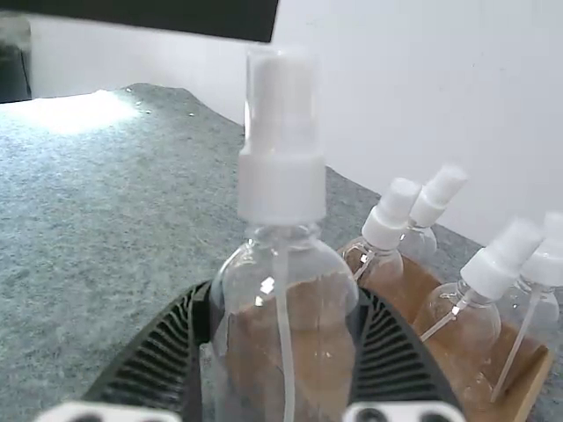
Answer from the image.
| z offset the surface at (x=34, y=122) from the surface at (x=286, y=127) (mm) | 404 |
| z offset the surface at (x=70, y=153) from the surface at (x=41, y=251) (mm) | 137 |
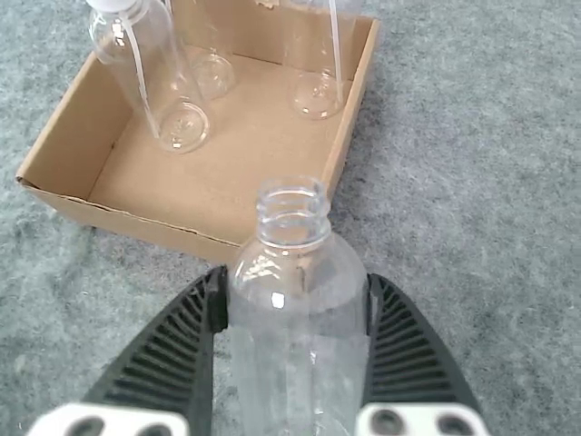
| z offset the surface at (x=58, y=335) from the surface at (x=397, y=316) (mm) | 123 |
